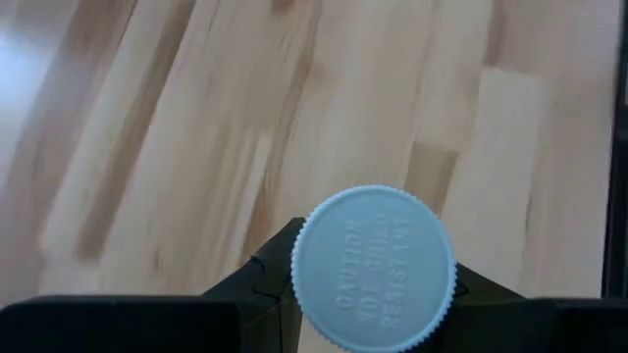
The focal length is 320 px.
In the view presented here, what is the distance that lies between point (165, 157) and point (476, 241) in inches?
8.42

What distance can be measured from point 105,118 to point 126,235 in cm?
8.5

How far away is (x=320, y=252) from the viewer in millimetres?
60

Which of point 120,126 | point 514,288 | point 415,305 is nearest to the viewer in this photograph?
point 415,305

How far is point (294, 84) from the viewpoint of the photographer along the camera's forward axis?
22.6 centimetres

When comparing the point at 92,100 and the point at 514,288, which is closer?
the point at 514,288

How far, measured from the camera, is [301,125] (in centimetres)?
22.0

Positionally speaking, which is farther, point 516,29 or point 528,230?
point 516,29

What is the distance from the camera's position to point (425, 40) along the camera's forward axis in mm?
232

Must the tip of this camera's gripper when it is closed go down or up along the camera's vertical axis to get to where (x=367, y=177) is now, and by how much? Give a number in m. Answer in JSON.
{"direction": "up", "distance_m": 0.020}

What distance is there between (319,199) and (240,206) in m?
0.05

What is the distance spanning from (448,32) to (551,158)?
114 millimetres

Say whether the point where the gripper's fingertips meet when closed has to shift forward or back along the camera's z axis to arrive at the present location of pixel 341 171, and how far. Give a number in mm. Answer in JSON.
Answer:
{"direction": "forward", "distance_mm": 104}

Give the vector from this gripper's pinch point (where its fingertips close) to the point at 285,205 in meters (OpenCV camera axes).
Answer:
(-0.030, -0.002, 0.100)

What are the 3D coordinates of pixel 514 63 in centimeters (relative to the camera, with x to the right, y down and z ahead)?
(14.4, -8.4, 22.8)

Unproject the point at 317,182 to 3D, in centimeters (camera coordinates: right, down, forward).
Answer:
(0.1, 0.3, 21.2)

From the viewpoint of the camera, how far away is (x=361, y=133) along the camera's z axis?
0.22 m

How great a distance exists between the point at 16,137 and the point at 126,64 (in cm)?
9.0

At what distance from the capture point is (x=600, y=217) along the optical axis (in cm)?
20.6

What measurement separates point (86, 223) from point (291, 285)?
206mm

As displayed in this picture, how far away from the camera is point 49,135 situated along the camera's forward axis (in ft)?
0.72

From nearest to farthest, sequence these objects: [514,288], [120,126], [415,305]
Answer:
[415,305]
[514,288]
[120,126]

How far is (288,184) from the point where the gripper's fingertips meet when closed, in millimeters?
107

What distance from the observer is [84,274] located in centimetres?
20.2

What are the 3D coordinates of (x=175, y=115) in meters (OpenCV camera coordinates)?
(-0.099, -0.045, 0.222)

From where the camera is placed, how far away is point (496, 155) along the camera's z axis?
0.704 ft

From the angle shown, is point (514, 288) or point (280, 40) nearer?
point (514, 288)
